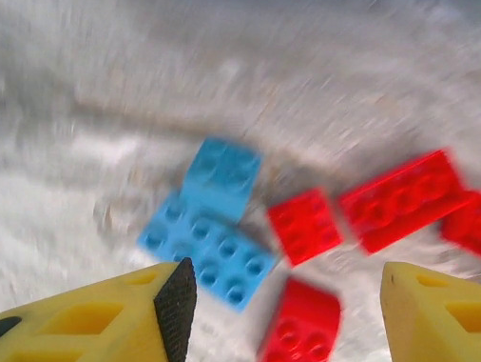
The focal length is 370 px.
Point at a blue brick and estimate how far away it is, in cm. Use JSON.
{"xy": [232, 265], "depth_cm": 18.6}
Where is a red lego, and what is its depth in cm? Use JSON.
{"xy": [304, 328], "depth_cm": 18.7}
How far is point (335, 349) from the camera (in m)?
0.21
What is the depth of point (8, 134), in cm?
20.0
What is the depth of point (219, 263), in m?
0.18
